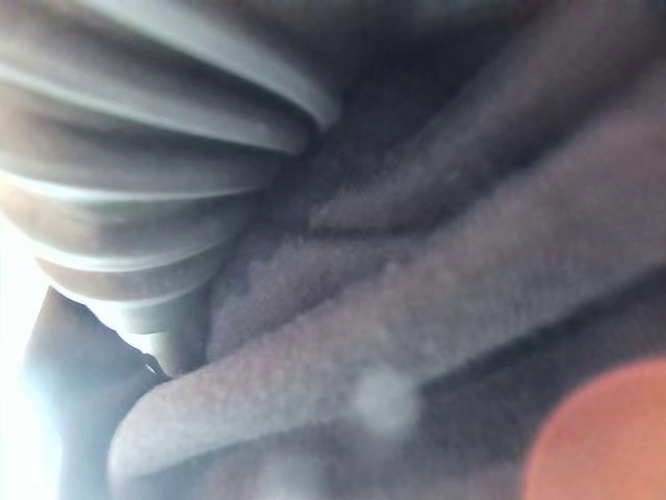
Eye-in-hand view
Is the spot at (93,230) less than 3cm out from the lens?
No
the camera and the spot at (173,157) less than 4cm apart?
No
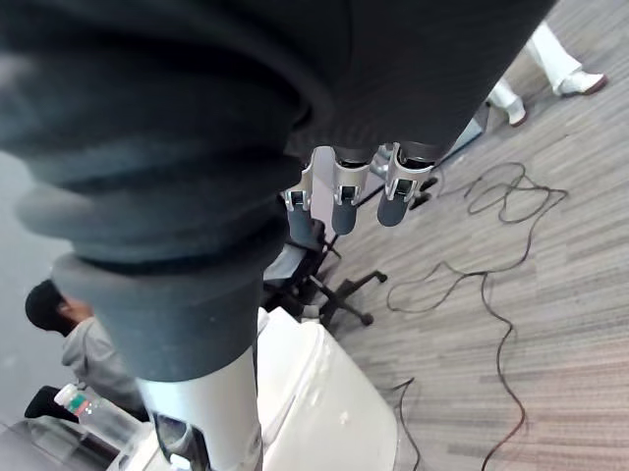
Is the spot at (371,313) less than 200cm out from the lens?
Yes
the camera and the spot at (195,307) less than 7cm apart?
Yes
